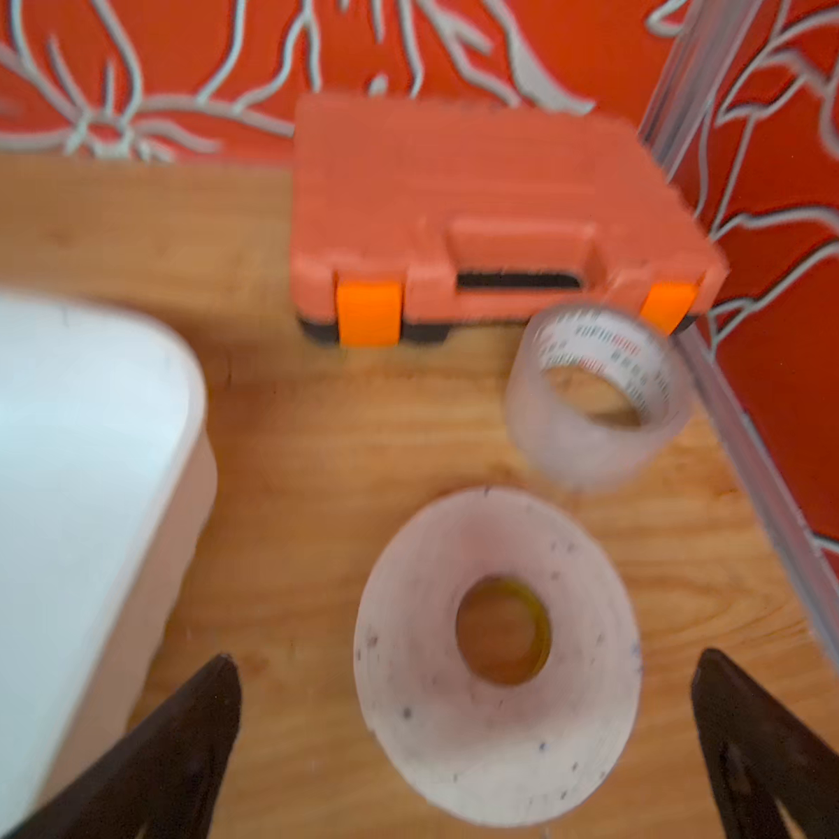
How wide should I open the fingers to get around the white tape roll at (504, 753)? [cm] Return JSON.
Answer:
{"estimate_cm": 12.4}
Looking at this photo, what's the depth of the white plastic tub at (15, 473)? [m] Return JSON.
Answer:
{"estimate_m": 0.207}
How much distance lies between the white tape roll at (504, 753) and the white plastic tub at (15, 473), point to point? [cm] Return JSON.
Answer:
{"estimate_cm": 23.7}
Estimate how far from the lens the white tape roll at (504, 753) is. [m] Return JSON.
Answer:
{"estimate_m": 0.184}
